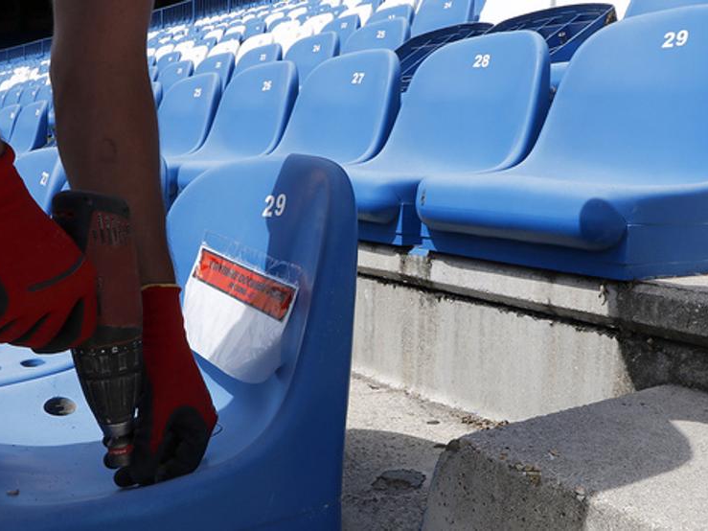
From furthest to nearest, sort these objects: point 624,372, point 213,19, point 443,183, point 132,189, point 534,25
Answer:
point 213,19, point 534,25, point 443,183, point 624,372, point 132,189

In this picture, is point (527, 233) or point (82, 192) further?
point (527, 233)

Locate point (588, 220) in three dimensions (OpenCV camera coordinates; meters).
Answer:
(0.34, -0.06, 1.16)

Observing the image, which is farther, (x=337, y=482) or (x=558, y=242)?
(x=558, y=242)

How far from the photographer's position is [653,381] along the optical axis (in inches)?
44.8

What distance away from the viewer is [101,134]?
823 mm

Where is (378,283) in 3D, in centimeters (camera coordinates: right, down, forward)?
(5, 4, 170)

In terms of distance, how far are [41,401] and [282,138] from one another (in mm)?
1864

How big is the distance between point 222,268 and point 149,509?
372 mm

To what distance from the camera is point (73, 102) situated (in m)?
0.84

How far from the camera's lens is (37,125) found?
4.25 metres

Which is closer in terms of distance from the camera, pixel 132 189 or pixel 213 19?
pixel 132 189

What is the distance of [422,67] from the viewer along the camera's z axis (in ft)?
7.15

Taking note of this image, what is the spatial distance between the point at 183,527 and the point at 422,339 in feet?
2.91

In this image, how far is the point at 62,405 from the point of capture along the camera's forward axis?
98cm

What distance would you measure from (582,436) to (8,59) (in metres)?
19.2

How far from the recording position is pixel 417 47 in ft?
11.1

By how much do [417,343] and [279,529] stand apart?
80cm

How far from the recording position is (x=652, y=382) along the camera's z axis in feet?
3.74

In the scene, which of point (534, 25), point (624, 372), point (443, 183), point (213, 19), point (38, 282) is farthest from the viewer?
point (213, 19)

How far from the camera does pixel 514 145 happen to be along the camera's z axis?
5.86 feet

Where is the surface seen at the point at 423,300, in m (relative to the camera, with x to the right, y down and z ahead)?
(0.14, 0.07, 1.58)

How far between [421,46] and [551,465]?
280cm
